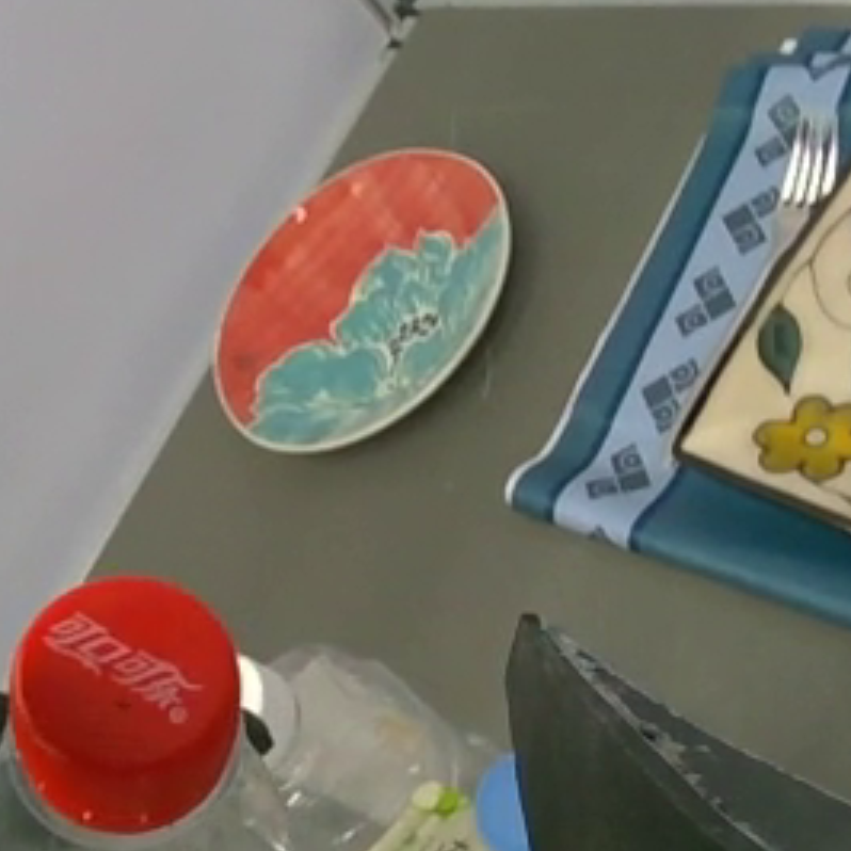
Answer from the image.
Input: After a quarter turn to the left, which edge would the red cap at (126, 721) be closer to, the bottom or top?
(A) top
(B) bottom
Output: B
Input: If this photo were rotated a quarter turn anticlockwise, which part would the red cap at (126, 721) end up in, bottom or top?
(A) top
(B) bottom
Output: B
